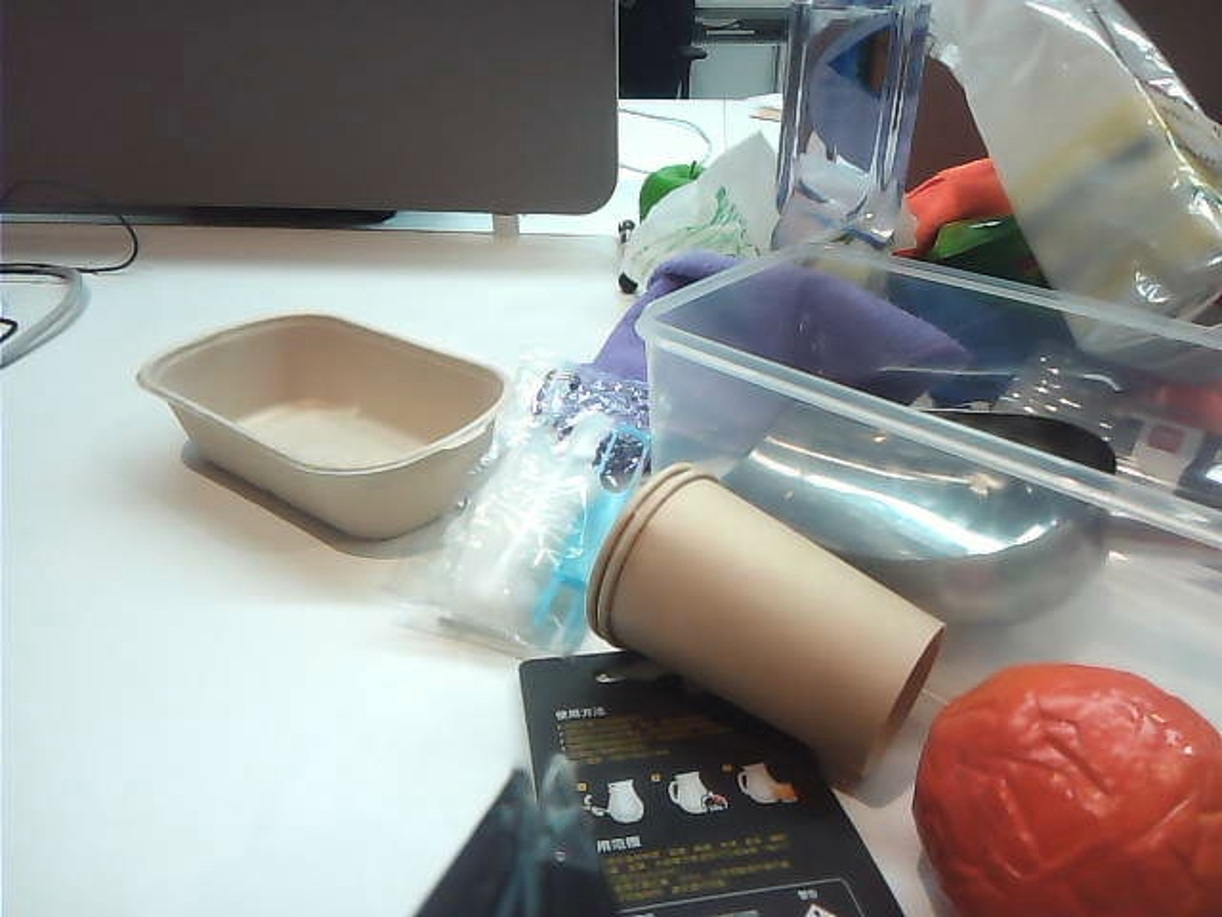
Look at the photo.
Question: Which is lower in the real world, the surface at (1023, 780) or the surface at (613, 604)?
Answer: The surface at (613, 604) is lower.

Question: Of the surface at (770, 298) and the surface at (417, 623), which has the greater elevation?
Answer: The surface at (770, 298) is higher.

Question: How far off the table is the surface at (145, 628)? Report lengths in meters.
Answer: Its height is 0.000m.

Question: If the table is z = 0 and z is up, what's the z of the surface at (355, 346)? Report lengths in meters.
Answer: It's 0.038m up.

